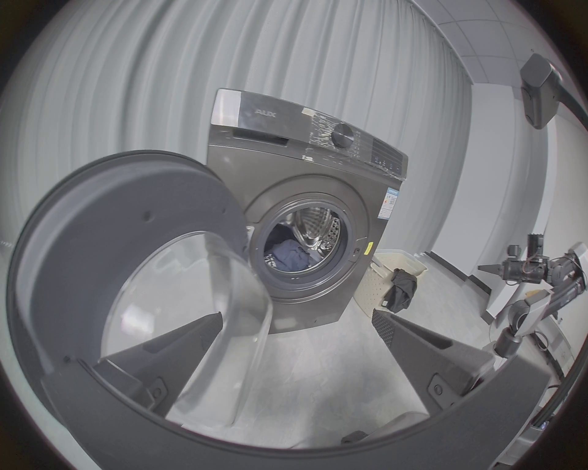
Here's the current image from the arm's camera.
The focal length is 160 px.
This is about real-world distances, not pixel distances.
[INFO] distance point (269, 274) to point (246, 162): 32.9 cm
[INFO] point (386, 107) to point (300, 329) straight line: 151.3 cm
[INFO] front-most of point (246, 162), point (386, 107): point (246, 162)
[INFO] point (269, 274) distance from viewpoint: 48.6 cm
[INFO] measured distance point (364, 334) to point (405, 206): 123.8 cm
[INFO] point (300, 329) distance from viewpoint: 69.3 cm
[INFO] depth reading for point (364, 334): 72.4 cm
